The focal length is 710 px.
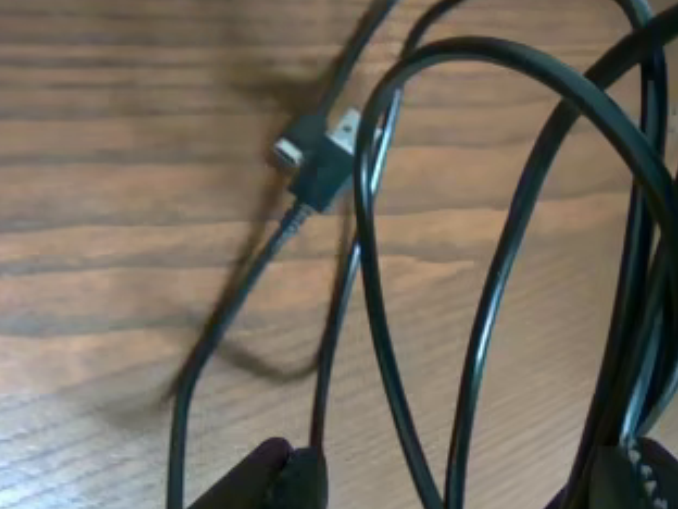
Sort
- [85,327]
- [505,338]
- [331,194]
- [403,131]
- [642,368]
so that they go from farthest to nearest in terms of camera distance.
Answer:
[505,338]
[403,131]
[331,194]
[85,327]
[642,368]

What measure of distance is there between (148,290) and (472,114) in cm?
14.2

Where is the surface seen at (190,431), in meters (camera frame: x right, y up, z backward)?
(-0.044, -0.053, -0.226)

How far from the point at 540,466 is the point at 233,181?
18.7 cm

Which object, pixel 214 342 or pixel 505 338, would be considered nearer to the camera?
pixel 214 342

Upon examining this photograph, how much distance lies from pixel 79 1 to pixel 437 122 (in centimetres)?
12.9

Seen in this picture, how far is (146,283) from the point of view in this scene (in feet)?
0.717

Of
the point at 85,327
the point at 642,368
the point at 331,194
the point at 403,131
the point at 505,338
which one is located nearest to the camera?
the point at 642,368

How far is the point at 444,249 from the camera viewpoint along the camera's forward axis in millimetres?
276

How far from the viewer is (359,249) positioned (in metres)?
0.253

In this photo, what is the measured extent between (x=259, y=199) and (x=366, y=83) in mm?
59

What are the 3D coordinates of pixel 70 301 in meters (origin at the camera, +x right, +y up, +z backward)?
(-0.072, -0.012, -0.208)

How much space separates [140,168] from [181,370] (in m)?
0.061

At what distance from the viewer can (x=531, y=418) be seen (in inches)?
11.98

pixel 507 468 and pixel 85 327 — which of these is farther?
pixel 507 468

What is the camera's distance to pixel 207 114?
22.6cm

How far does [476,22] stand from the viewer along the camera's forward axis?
0.924ft

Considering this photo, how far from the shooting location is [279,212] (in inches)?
9.42

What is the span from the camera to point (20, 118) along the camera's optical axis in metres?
0.200

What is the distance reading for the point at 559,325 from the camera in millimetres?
312

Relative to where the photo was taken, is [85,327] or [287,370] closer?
[85,327]

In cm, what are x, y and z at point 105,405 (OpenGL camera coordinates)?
(-6.4, -4.2, -21.4)

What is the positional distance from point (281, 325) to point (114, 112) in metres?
0.083
